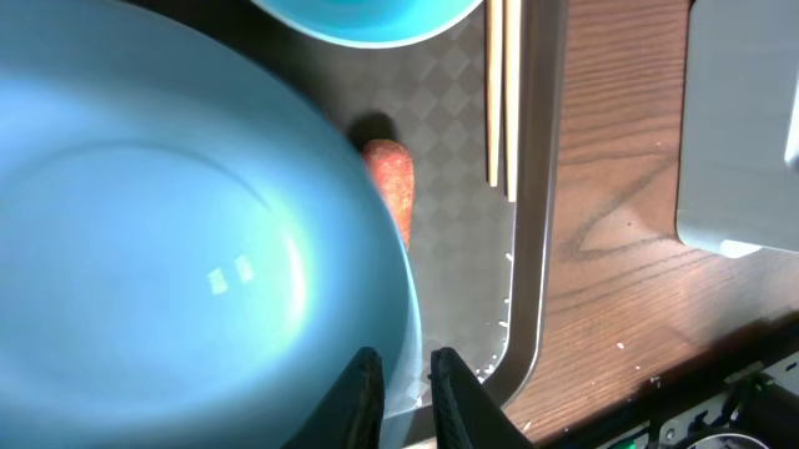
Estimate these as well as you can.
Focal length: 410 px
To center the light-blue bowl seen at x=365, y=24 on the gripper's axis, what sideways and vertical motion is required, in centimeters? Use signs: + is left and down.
(1.3, -7.3)
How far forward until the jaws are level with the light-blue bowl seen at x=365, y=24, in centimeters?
9.9
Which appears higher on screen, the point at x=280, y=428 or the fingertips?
the fingertips
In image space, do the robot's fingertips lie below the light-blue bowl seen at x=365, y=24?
yes
